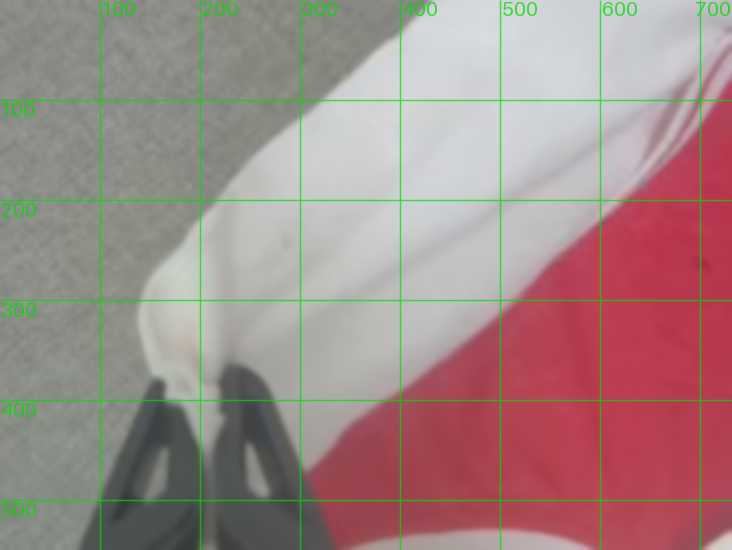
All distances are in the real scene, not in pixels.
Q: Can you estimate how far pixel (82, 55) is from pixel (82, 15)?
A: Approximately 1.5 centimeters.
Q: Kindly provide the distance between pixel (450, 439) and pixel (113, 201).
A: Best guess: 12.2 centimeters.
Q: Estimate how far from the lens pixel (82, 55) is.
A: 26.0 centimeters, roughly.
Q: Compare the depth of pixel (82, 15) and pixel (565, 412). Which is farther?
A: Pixel (82, 15) lies farther out.
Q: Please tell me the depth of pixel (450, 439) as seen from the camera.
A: 22.4 centimeters, roughly.
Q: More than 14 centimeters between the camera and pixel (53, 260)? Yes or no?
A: Yes
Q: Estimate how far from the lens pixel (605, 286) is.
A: Pixel (605, 286) sits about 23.3 centimeters away.
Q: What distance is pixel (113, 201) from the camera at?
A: The camera is 24.4 centimeters from pixel (113, 201).
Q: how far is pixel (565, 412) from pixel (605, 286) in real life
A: The distance is about 3.6 centimeters.
